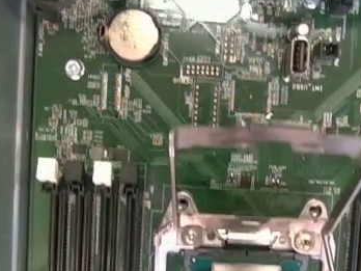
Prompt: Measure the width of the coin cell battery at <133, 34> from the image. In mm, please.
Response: Approx. 22 mm

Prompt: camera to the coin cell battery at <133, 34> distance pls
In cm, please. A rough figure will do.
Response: Approx. 16 cm

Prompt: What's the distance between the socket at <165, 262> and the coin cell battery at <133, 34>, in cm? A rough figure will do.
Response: Approx. 9 cm

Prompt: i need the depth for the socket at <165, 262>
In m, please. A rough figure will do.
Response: Approx. 0.17 m

